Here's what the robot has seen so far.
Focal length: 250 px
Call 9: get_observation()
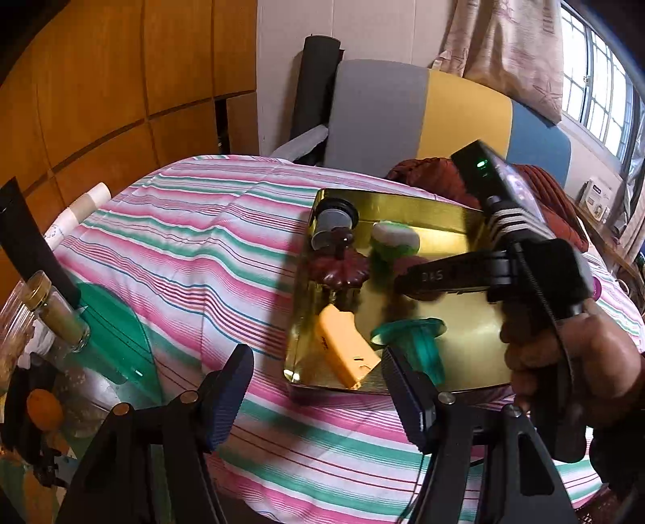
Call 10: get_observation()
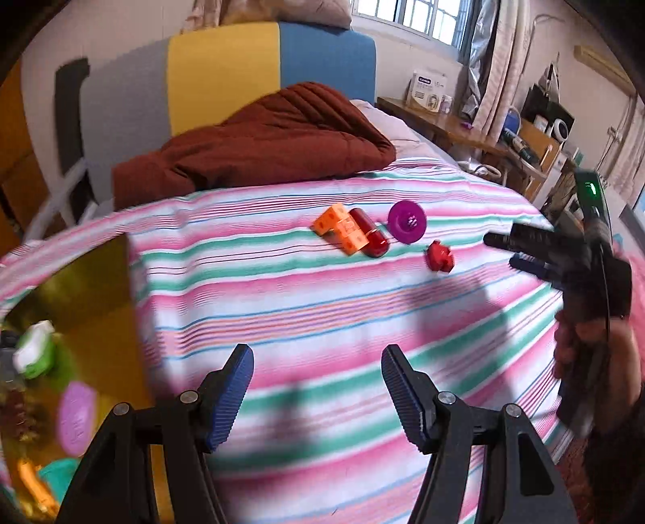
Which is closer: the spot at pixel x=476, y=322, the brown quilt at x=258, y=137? The spot at pixel x=476, y=322 and the brown quilt at x=258, y=137 differ in depth, and the closer of them is the spot at pixel x=476, y=322.
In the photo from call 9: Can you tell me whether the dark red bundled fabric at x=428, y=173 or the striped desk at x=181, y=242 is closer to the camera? Between the dark red bundled fabric at x=428, y=173 and the striped desk at x=181, y=242, the one that comes first in depth is the striped desk.
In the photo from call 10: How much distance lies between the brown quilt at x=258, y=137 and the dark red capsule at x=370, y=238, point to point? The segment joining the brown quilt at x=258, y=137 and the dark red capsule at x=370, y=238 has a length of 26.3 centimetres.
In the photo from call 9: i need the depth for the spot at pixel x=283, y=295 The estimated depth of the spot at pixel x=283, y=295 from the camera is 26.4 centimetres.
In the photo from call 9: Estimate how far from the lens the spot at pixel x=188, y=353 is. The spot at pixel x=188, y=353 appears at a camera distance of 20.6 centimetres.
